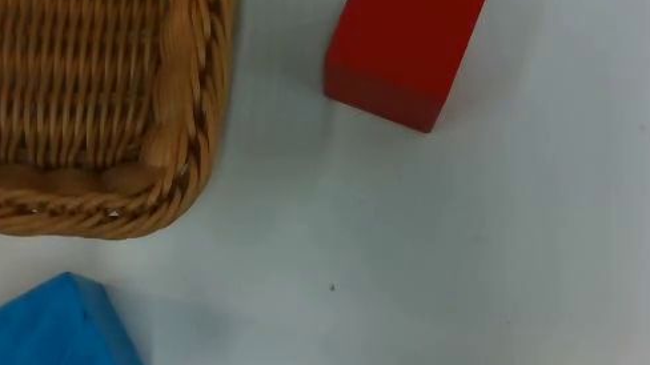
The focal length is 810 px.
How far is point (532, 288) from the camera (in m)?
0.337
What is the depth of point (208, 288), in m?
0.343
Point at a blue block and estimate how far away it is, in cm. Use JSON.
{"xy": [49, 359], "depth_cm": 29.3}
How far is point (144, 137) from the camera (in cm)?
34.0
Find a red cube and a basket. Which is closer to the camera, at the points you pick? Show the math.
Red cube: at (410, 13), depth ≈ 30.8 cm
Basket: at (40, 63), depth ≈ 34.6 cm
Comparison: 30.8 < 34.6
Answer: red cube
